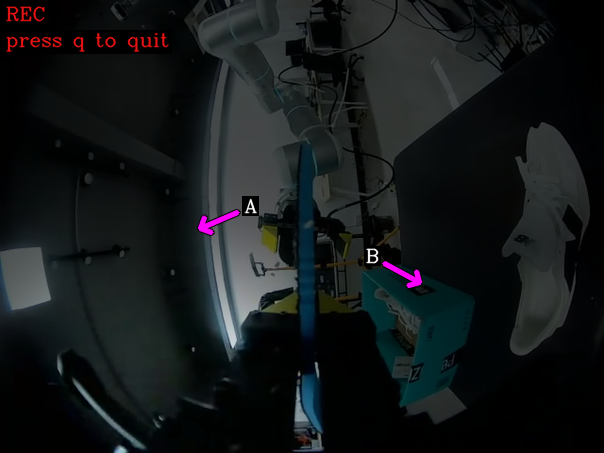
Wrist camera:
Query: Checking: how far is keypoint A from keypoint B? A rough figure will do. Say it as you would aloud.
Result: three hundred twenty-four centimetres
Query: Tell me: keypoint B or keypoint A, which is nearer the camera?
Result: keypoint B
